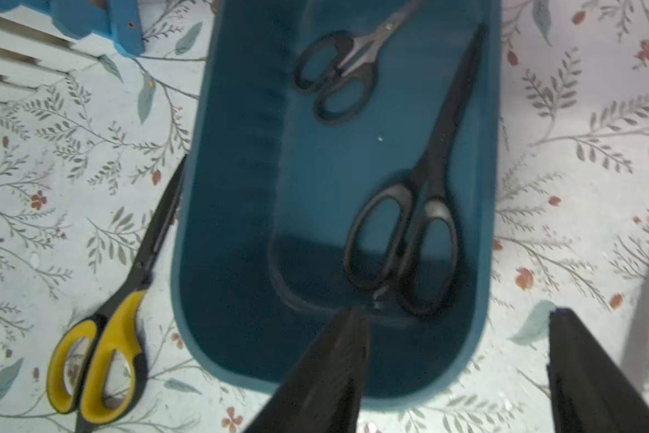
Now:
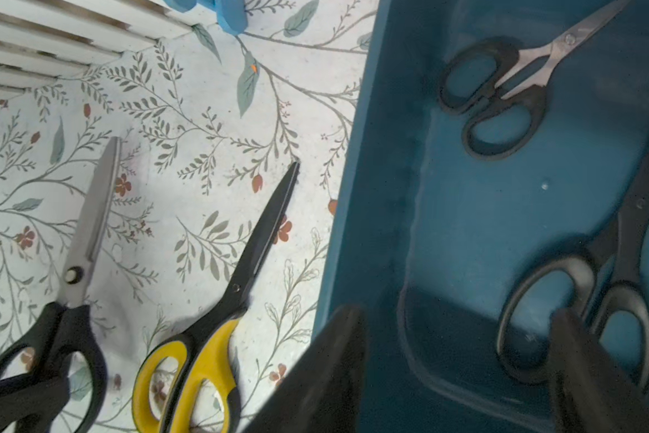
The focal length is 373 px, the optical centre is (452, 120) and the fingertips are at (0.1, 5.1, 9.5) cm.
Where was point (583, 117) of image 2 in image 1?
[405, 80]
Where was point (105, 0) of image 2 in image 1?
[15, 40]
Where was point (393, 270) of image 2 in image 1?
[261, 224]
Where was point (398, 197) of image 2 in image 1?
[261, 161]
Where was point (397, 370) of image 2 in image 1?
[269, 303]
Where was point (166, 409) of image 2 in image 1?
[78, 382]
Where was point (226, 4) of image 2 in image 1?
[123, 33]
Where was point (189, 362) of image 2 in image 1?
[98, 337]
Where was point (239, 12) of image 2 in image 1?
[136, 40]
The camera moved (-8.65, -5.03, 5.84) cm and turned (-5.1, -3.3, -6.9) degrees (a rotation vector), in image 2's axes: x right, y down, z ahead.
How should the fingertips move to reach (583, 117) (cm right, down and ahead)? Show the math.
Same point in image 1: (405, 80)
Lens distortion: small
Without the rotation = (405, 80) rotated by (5.1, 3.3, 6.9) degrees = (433, 42)
Shift in x = 433 - 583 = -150 px
Pixels from centre = 433 - 452 = -19 px
Depth = (focal length * move right - pixels from centre * move ahead) / shift = (373 * (-8.65) - (-19) * 5.84) / (-150) = (-3226.45 - (-110.96)) / (-150) = -3115.49 / (-150) = 20.8 cm
Right of the camera = (x - centre x) * depth / focal length = (583 - 452) * 20.8 / 373 = 7.3 cm
Down from the camera = (y - centre y) * depth / focal length = (117 - 120) * 20.8 / 373 = -0.2 cm
From the fingertips = (right, down, depth) - fingertips = (7.3, -0.2, 20.8) - (0.1, 5.1, 9.5) = (7.2, -5.3, 11.3) cm
Between the fingers? no
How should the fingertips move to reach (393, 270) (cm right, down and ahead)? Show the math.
Same point in image 1: (261, 224)
Lens distortion: small
Without the rotation = (261, 224) rotated by (5.1, 3.3, 6.9) degrees = (282, 166)
Shift in x = 282 - 393 = -111 px
Pixels from centre = 282 - 452 = -170 px
Depth = (focal length * move right - pixels from centre * move ahead) / shift = (373 * (-8.65) - (-170) * 5.84) / (-111) = (-3226.45 - (-992.8)) / (-111) = -2233.65 / (-111) = 20.1 cm
Right of the camera: about -3.2 cm
Down from the camera: about 7.6 cm
From the fingertips = (right, down, depth) - fingertips = (-3.2, 7.6, 20.1) - (0.1, 5.1, 9.5) = (-3.3, 2.5, 10.6) cm
Between the fingers? no
